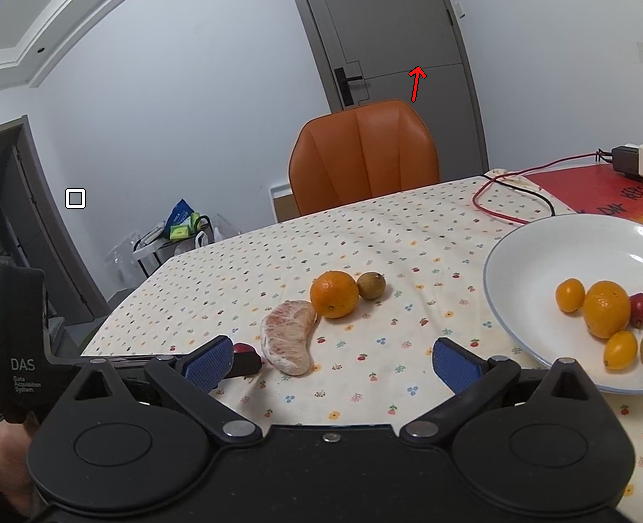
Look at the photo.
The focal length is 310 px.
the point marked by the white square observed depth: 6.9 ft
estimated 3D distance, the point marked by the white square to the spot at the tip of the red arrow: 9.4 ft
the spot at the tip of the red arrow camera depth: 5.0 ft
